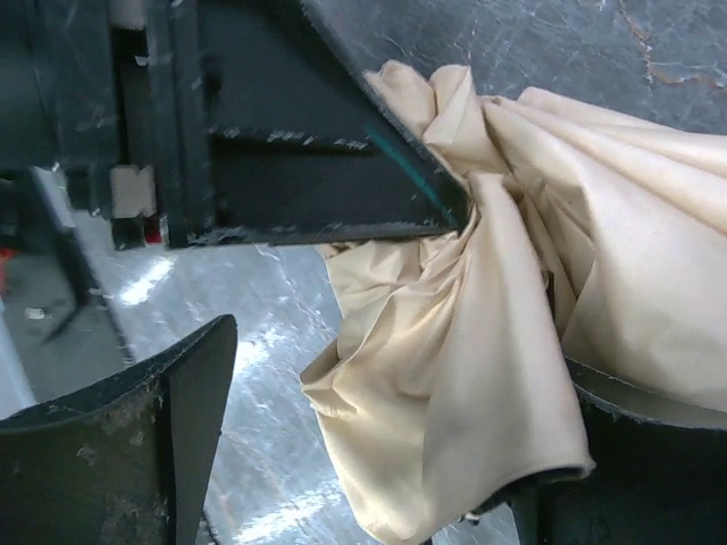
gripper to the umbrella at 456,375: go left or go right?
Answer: right
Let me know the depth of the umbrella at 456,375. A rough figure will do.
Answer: 11cm
